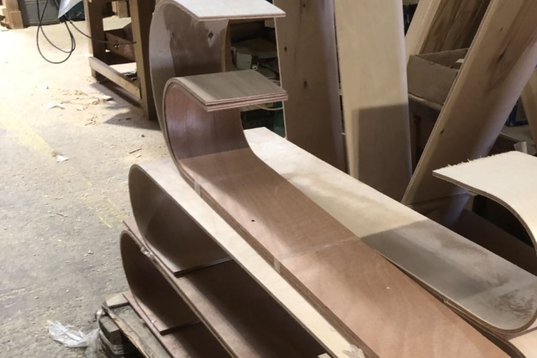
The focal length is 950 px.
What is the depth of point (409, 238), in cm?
208.3
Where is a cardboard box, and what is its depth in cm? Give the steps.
Position in the image: (433, 75)
Opposite edges: (411, 96), (461, 49)
Span in pixels = sqrt((461 - 411)**2 + (96 - 49)**2) = 69 px
Actual span ~ 21.4 cm
Distance = focal length * actual span / span in pixels = 950 * 21.4 / 69 = 294.6 cm
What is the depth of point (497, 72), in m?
2.275
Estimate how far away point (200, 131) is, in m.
2.431
